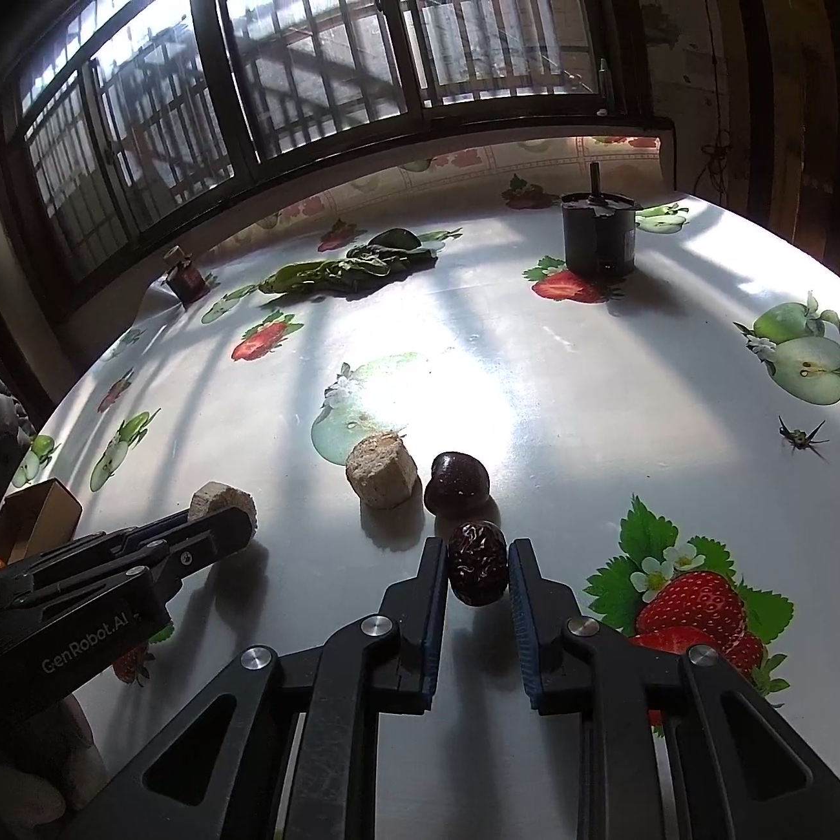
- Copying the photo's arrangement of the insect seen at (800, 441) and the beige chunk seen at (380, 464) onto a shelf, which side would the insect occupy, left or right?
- right
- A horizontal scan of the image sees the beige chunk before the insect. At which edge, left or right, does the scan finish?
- right
